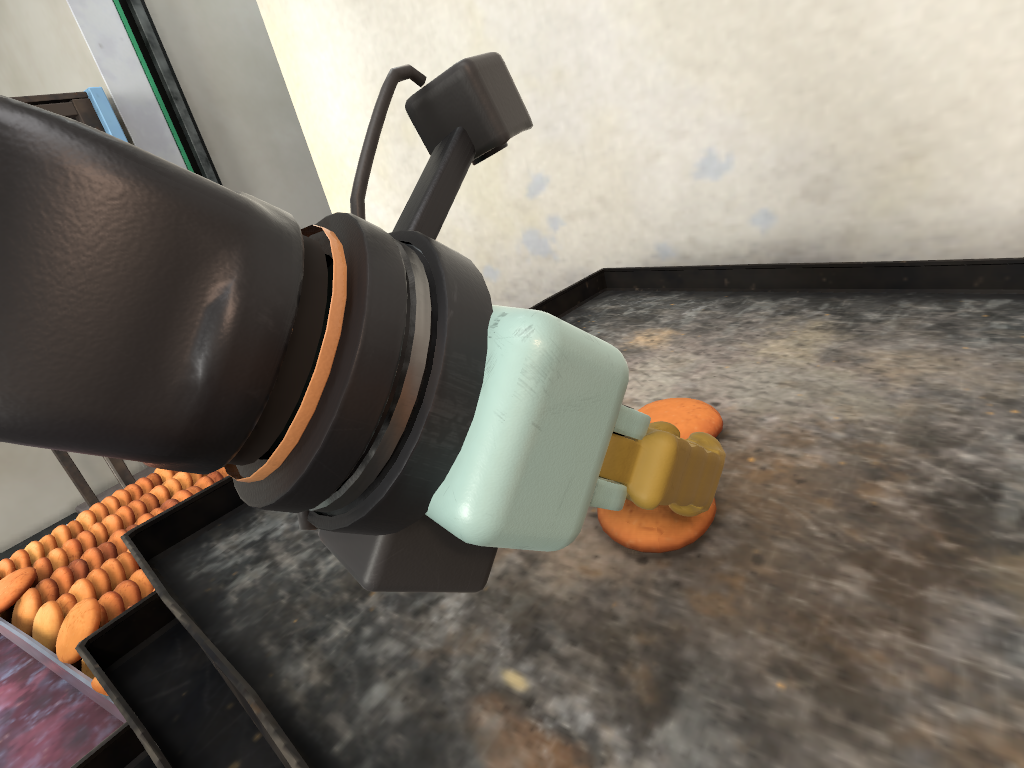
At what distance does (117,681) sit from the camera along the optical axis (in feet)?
0.818

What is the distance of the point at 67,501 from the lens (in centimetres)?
216.4

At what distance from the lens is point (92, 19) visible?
4.634 feet

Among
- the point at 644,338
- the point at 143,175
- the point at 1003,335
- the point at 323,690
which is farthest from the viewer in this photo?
the point at 644,338

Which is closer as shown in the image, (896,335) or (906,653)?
(906,653)

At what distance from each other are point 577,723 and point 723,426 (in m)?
0.166

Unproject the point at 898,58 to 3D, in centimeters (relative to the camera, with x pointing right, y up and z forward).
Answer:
(30.3, 25.6, 43.2)

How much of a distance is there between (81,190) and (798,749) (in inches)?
7.34

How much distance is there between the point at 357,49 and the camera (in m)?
0.722

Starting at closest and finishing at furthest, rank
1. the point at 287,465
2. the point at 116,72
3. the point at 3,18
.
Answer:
the point at 287,465 → the point at 116,72 → the point at 3,18

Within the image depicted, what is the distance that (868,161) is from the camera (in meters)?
0.472

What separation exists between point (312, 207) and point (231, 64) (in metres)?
0.481

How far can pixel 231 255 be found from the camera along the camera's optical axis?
85mm

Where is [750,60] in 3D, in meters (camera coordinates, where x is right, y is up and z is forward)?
(0.211, 0.286, 0.487)

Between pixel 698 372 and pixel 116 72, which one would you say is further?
pixel 116 72

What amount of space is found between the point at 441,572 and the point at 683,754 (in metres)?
0.081

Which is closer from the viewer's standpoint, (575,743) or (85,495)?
(575,743)

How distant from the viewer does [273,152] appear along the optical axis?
1.875 m

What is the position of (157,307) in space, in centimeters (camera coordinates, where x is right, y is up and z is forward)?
(-5.2, 1.1, 8.0)

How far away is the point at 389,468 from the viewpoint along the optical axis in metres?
0.104

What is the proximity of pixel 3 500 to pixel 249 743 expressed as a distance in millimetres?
2543

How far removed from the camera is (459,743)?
160mm

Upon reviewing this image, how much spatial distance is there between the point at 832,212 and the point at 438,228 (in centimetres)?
49.6
